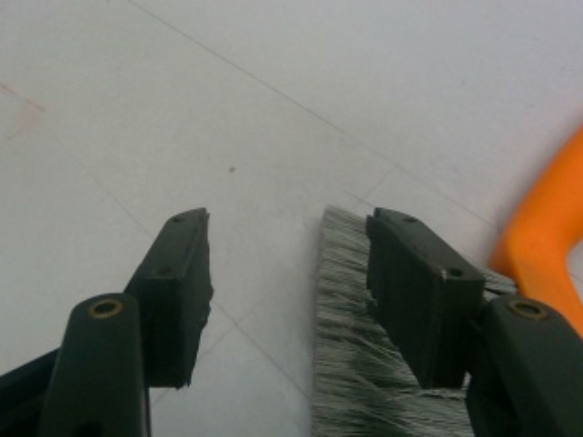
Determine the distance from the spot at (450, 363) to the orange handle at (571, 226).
96 mm

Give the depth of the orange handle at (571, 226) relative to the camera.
143 mm

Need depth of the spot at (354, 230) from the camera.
155 mm

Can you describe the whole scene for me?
Two dark gripper fingers reach in from the bottom of the view over a whitish surface marked with thin lines and a few small smudges. Under the right finger is a patch of grey bristles, and a curved, bright orange piece comes in from the right edge.

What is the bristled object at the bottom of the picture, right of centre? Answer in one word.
Brush

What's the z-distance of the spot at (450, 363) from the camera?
76 mm

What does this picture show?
It shows the two dark fingers of a gripper above a pale surface, with a brush with grey bristles and an orange part beneath the right finger.

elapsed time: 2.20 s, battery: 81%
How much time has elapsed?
The elapsed time is 2.20 s.

